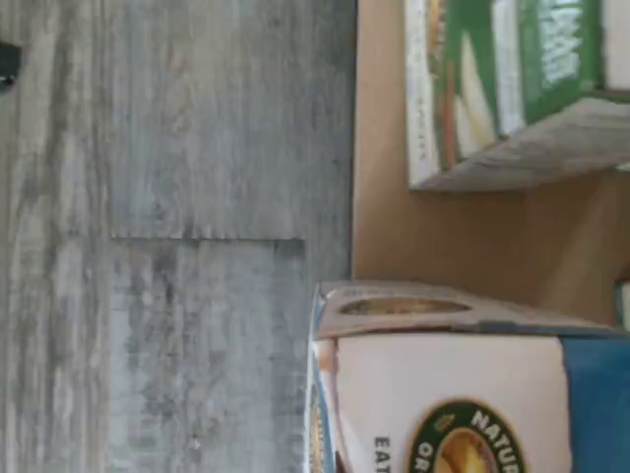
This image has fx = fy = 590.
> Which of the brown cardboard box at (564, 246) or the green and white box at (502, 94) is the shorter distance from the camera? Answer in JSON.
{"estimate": "green and white box"}
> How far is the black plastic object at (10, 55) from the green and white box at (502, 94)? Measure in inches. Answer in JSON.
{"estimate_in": 14.4}
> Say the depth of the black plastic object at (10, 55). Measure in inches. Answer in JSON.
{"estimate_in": 16.0}
